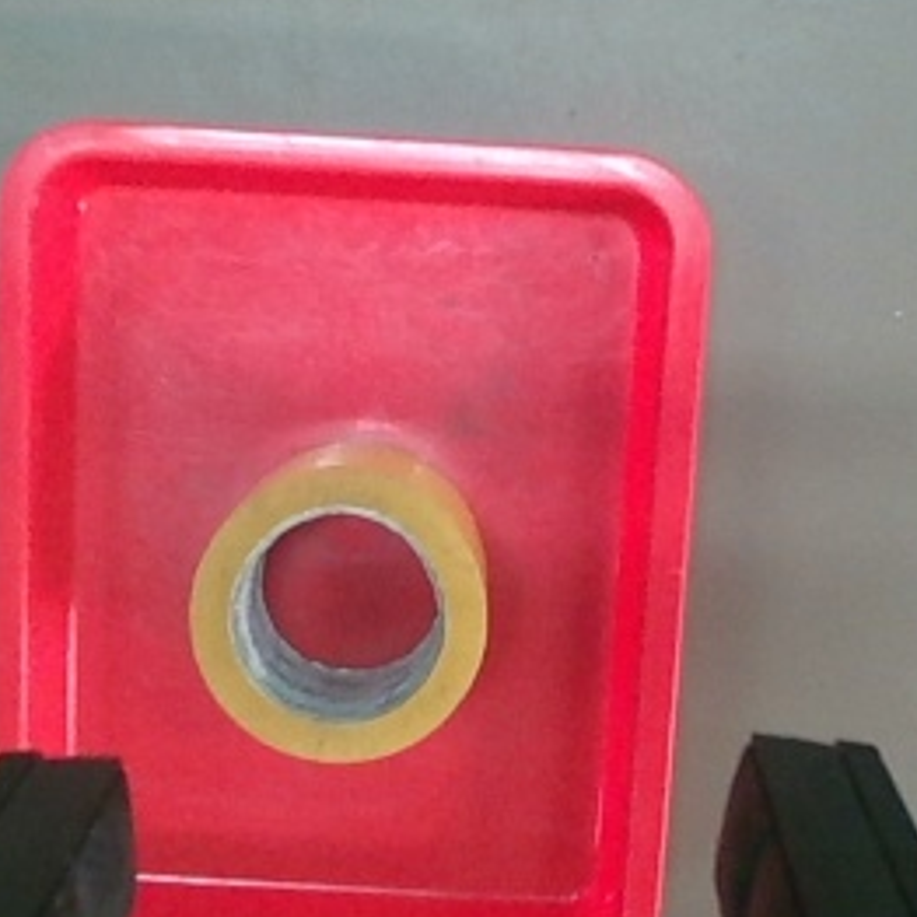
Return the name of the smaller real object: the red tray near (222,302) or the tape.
The tape
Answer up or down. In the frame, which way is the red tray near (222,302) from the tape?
Up
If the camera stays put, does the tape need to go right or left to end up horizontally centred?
Right
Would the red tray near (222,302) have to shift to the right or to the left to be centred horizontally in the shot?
Right
